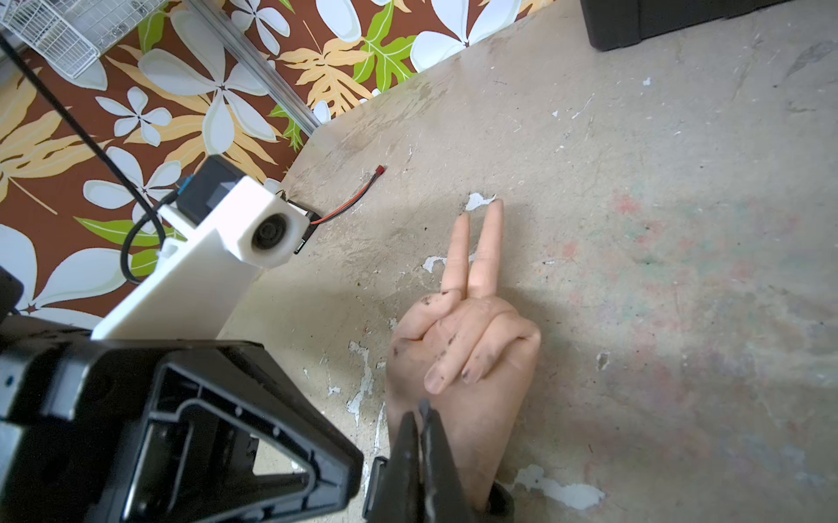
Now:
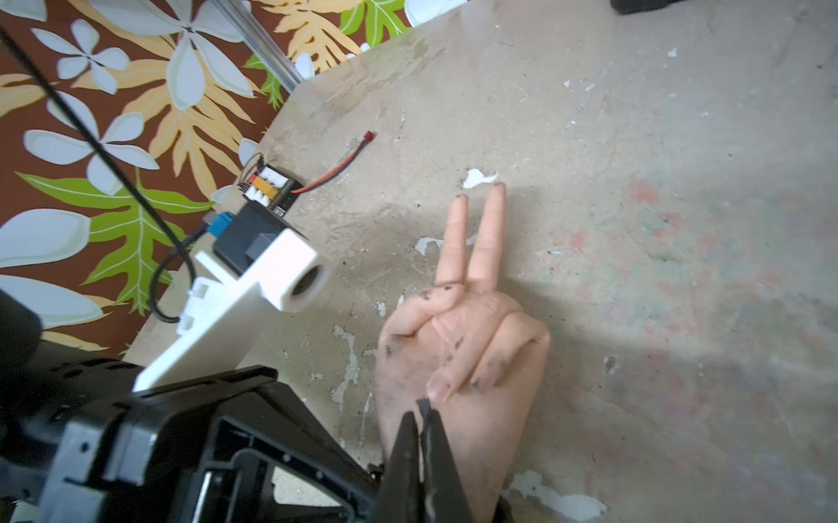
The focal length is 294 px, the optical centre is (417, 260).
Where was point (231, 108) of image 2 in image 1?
[257, 152]
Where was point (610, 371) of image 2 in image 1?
[603, 367]
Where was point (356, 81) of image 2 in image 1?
[368, 122]
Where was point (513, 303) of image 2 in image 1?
[506, 306]
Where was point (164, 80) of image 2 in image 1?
[200, 132]
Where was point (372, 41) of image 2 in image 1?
[382, 87]
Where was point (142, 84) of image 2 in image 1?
[182, 136]
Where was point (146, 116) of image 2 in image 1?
[183, 163]
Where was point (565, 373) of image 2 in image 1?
[562, 371]
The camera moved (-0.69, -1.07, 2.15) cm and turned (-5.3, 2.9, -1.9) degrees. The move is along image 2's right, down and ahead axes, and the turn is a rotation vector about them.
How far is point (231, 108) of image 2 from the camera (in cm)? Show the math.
Same point in image 1: (257, 152)
Lens distortion: small, but non-square pixels can throw off triangulation
Estimated depth ≈ 65.1 cm
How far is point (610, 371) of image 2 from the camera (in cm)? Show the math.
Same point in image 1: (603, 367)
Lens distortion: small
Without the rotation = (603, 367) rotated by (5.3, -2.9, 1.9) degrees = (575, 340)
Parallax in x = 575 − 610 = -35 px
Pixels from centre = 575 − 417 = 158 px
Depth = (focal length × move right − pixels from centre × move ahead) / parallax = (294 × (-0.69) − 158 × 2.15) / (-35) = (-202.86 − 339.7) / (-35) = -542.56 / (-35) = 15.5 cm
